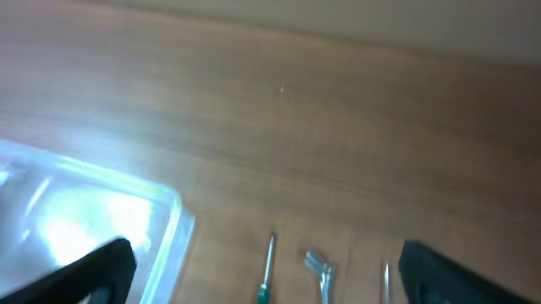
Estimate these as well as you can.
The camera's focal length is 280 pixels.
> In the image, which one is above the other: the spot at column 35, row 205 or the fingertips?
the spot at column 35, row 205
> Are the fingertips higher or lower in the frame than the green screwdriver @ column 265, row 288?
higher
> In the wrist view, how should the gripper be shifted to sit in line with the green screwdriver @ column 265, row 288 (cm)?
left: 0.3 cm, down: 19.9 cm
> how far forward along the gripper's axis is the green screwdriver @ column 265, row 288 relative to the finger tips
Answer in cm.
14.5 cm
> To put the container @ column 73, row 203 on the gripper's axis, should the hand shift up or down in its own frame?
down
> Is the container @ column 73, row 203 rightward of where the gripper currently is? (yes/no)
no
